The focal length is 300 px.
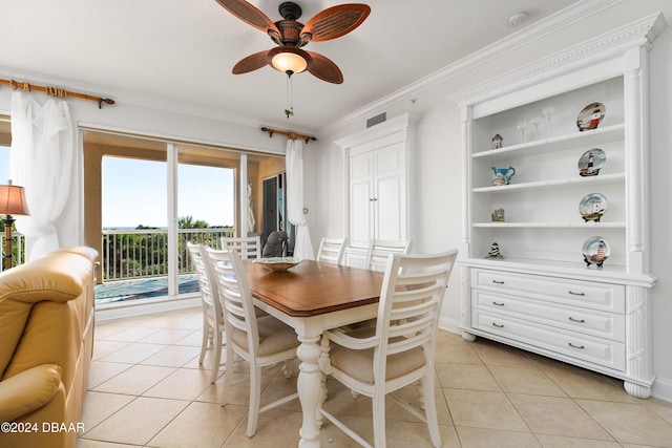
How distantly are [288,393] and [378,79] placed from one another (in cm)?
301

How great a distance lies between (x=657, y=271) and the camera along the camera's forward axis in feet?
6.02

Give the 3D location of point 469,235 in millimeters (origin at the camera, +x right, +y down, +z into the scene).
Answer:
(1189, 103, 2678)

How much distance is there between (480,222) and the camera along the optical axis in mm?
2734

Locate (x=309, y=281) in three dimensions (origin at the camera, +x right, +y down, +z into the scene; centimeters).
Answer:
(-16, 35, 182)

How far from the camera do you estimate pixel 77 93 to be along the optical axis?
3.19 m

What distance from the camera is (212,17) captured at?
221 centimetres

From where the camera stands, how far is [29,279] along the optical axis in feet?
3.17

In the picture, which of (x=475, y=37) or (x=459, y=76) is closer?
(x=475, y=37)

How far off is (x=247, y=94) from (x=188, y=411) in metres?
3.19

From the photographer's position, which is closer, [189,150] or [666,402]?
[666,402]

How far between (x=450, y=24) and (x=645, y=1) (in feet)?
3.79

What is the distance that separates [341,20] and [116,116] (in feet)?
10.1

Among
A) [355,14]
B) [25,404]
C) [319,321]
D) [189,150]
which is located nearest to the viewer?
[25,404]

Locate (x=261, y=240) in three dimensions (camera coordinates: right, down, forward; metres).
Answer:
(-1.20, 0.27, 4.88)

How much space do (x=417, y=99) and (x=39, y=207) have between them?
4.06 m

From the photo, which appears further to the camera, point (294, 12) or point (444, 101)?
point (444, 101)

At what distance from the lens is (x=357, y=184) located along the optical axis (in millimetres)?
4062

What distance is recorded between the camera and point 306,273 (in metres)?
2.14

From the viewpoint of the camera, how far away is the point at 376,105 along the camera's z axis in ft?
12.5

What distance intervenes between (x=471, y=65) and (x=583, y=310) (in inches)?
88.2

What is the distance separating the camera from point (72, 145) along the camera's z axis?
10.5 ft

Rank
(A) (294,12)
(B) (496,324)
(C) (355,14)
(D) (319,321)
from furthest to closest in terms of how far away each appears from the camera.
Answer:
(B) (496,324) → (A) (294,12) → (C) (355,14) → (D) (319,321)
